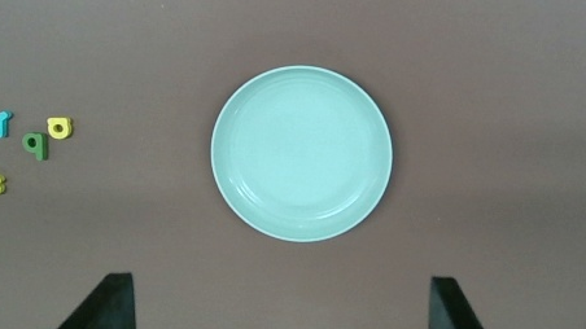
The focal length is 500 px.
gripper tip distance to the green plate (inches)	15.9
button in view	no
